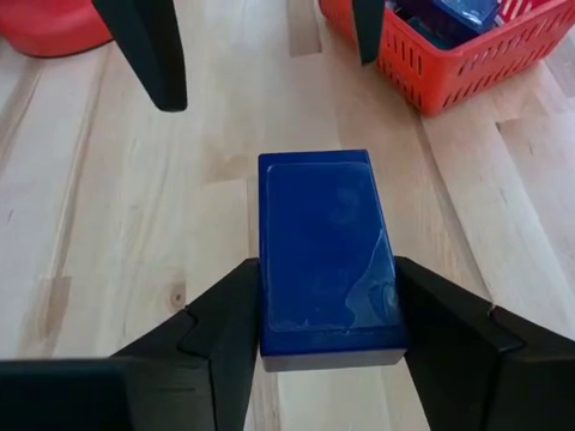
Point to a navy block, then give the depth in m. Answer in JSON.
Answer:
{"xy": [327, 254], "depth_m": 0.100}

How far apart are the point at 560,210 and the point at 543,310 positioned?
0.174ft

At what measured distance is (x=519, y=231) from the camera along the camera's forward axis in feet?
0.601

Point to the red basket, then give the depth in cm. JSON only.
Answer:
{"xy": [479, 54], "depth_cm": 18.6}

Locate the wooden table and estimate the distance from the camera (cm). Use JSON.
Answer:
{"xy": [59, 240], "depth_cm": 22.5}

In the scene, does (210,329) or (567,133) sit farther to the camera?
(567,133)

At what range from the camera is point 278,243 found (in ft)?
0.336

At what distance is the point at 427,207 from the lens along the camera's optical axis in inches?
7.77

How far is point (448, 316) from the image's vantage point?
0.234 ft

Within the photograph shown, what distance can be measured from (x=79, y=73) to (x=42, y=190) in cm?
10.9

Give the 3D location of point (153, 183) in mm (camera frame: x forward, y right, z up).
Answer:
(234, -79, 19)

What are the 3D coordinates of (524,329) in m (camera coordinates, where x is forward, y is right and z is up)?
(0.064, 0.039, -0.019)

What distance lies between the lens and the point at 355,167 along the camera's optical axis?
11.5cm

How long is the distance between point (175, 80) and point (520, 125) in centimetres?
19.6

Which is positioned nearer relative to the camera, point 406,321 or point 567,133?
point 406,321

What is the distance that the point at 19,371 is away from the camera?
0.117 feet

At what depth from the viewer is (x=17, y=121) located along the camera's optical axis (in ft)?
0.932

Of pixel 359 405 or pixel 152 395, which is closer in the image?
pixel 152 395

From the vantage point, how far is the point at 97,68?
300mm

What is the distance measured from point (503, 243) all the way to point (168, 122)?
0.210 metres
